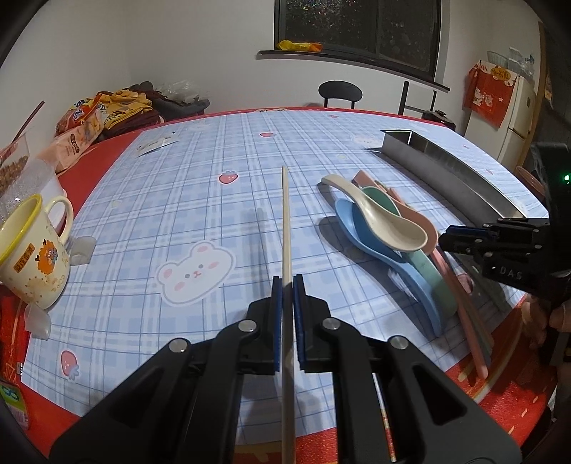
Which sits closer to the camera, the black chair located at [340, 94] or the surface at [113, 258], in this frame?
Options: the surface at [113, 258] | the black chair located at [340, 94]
the surface at [113, 258]

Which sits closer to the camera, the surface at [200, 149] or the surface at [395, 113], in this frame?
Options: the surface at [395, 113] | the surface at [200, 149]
the surface at [200, 149]

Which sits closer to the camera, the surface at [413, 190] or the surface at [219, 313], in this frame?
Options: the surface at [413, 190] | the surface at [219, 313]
the surface at [219, 313]

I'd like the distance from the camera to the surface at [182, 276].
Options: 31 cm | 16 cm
16 cm

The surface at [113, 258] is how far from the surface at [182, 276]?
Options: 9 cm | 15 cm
9 cm

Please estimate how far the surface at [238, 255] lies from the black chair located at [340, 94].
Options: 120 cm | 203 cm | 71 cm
120 cm

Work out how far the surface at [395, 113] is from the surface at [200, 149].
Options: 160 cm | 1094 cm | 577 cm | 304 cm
160 cm

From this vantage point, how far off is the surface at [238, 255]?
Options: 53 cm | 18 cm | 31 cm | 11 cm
18 cm

